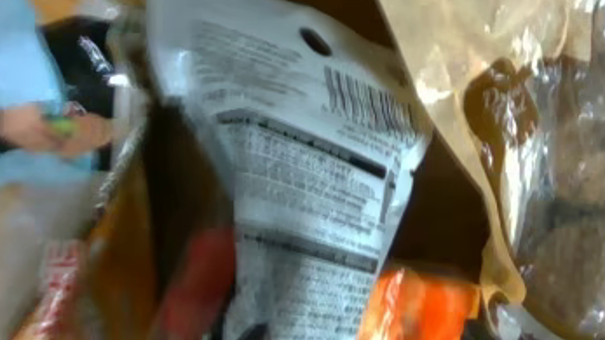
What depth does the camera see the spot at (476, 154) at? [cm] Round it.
14 cm
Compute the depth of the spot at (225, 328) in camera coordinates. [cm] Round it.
11 cm
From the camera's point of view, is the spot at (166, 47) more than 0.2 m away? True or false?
False
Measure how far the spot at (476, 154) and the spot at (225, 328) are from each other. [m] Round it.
0.07 m
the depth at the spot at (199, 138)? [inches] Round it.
4 in
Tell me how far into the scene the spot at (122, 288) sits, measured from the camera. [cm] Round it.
12 cm
